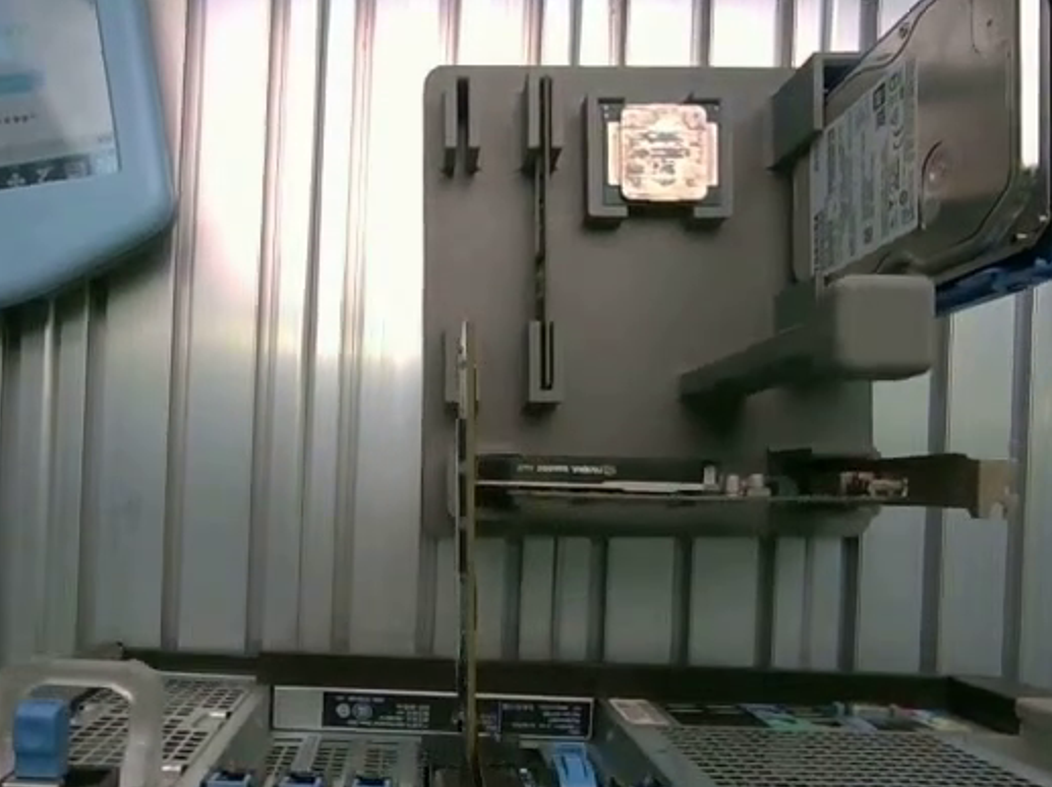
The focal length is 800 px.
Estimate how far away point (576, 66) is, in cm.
37.0
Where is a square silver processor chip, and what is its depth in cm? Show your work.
Location: (668, 139)
Edges: (668, 104), (668, 202)
Span in pixels = 202 - 104 = 98 px
Actual span ≈ 4.4 cm
Depth = focal length × actual span / span in pixels = 800 × 4.4 / 98 = 35.9 cm
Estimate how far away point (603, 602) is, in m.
0.37
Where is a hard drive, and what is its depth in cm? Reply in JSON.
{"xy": [924, 177], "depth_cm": 26.8}
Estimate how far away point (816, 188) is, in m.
0.34
